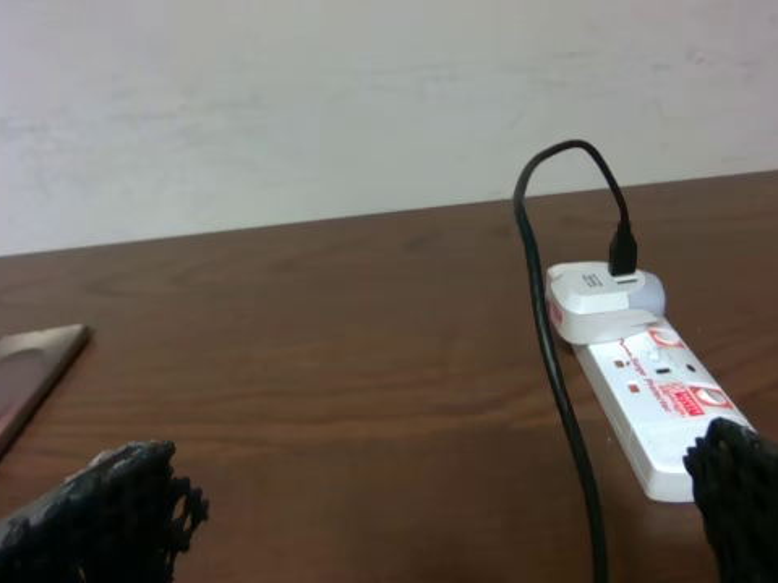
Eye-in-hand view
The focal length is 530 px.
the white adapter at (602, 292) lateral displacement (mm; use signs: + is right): 114
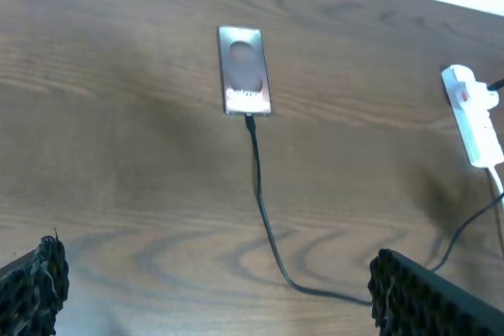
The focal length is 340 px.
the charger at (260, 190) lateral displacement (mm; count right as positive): 50
